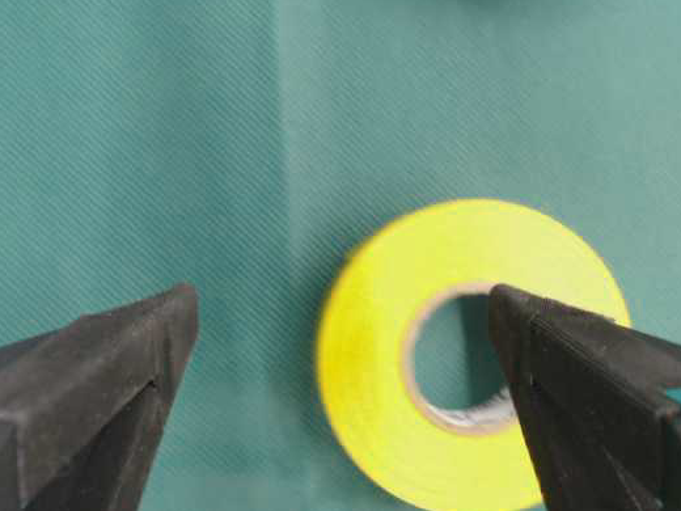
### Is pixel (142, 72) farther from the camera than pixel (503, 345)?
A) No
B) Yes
B

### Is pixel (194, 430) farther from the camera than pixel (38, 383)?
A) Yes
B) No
A

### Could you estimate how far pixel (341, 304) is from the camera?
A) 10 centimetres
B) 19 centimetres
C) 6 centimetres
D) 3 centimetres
B

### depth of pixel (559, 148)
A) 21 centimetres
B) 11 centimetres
A

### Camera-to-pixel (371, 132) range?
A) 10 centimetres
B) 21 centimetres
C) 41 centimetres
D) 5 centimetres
B

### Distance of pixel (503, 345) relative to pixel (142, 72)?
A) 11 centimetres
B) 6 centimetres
A

